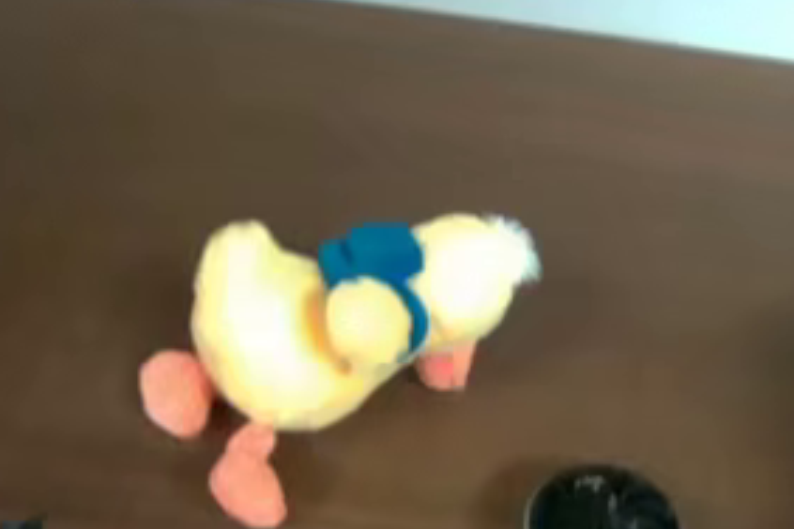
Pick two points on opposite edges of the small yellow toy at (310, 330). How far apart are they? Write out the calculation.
Physical span ≈ 13.3 cm
Opposite edges: (172, 434), (465, 215)
Span in the image = √((465 - 172)² + (434 - 215)²) = 366 px
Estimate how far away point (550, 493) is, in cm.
30.3
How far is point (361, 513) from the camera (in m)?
0.316
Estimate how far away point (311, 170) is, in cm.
47.0
